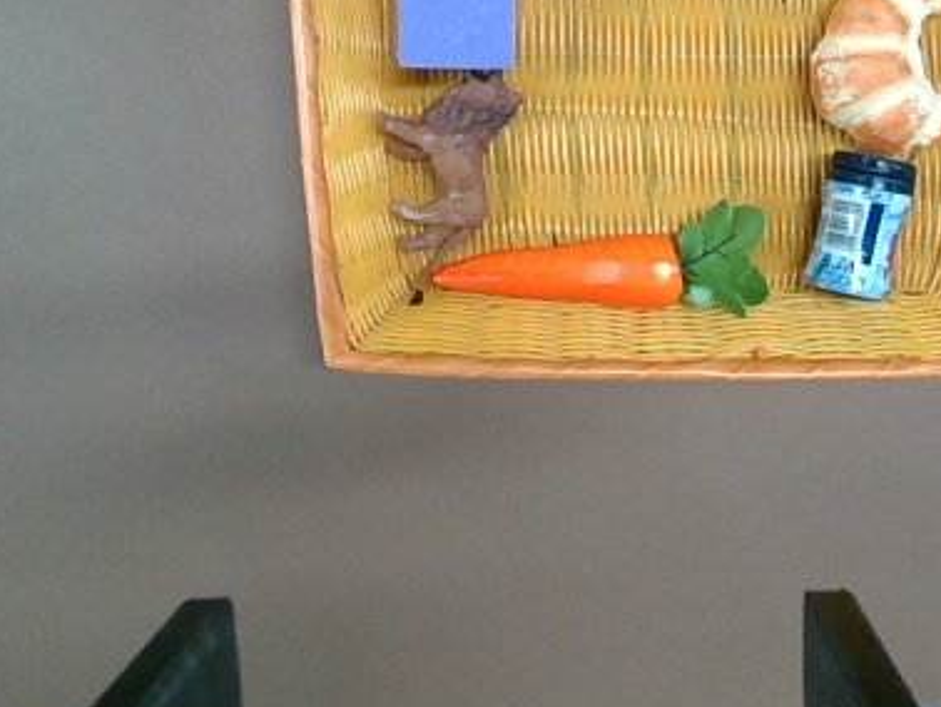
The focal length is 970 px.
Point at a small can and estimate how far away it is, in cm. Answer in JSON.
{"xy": [867, 202], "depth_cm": 52.3}
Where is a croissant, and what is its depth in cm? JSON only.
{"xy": [867, 65], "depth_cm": 51.3}
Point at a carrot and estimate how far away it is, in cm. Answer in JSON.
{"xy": [700, 267], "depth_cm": 54.2}
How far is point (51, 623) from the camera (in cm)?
59.4
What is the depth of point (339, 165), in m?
0.51
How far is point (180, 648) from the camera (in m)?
0.13
